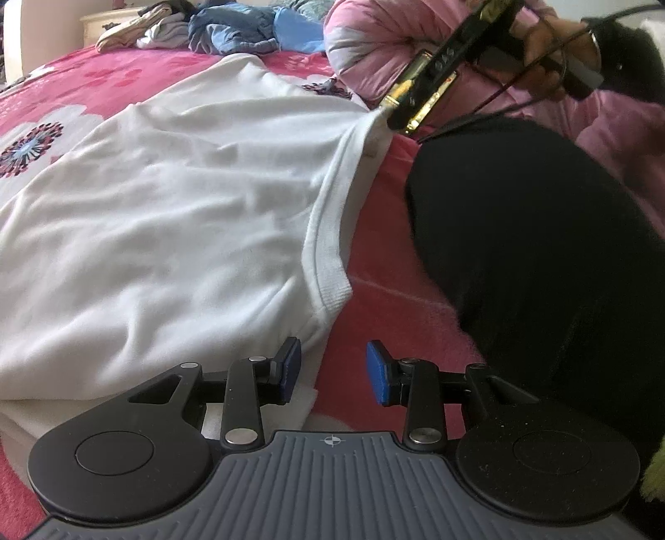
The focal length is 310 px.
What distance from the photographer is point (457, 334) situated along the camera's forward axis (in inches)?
8.65

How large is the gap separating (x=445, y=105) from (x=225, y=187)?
390 millimetres

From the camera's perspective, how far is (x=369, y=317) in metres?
0.211

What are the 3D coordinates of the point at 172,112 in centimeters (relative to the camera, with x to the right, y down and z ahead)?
(-17.3, -17.2, 26.6)

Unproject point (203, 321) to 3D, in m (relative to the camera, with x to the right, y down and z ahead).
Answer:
(-0.069, 0.025, 0.151)

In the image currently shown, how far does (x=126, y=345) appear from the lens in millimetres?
132

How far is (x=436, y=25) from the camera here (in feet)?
1.173

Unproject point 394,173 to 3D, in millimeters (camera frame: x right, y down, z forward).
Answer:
(65, -111, 328)

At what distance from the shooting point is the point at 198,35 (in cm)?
48.8

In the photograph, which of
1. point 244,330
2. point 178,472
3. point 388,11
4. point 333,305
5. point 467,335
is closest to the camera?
point 178,472

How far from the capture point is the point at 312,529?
35mm

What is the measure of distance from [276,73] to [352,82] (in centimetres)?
16.3

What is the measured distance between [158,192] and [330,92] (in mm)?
373

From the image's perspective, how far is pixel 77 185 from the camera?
0.628ft

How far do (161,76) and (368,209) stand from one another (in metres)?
0.448

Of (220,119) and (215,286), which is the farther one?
(220,119)

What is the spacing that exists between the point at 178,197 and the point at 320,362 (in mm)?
158

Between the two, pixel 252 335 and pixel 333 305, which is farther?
pixel 333 305

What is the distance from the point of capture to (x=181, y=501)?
38mm

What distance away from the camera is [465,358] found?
0.208 m

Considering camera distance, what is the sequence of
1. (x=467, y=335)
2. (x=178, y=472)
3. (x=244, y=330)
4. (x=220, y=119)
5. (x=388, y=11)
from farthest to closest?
1. (x=388, y=11)
2. (x=220, y=119)
3. (x=467, y=335)
4. (x=244, y=330)
5. (x=178, y=472)

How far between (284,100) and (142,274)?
9.54 inches

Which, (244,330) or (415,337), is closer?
(244,330)
